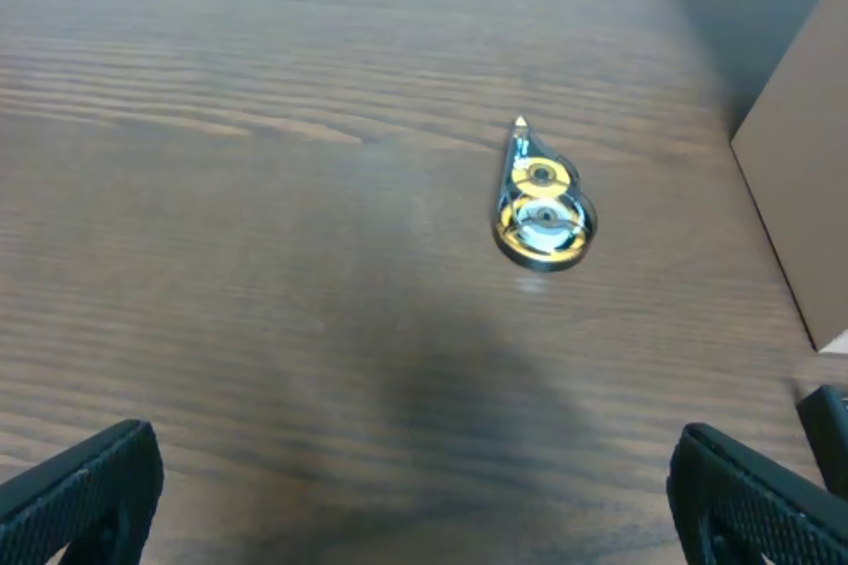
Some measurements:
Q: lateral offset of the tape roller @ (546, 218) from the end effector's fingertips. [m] I'd say 0.06 m right.
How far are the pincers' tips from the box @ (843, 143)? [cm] About 24 cm.
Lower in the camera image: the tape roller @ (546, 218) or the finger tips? The finger tips are lower in the camera image.
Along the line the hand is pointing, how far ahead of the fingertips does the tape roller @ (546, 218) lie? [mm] 169 mm ahead.
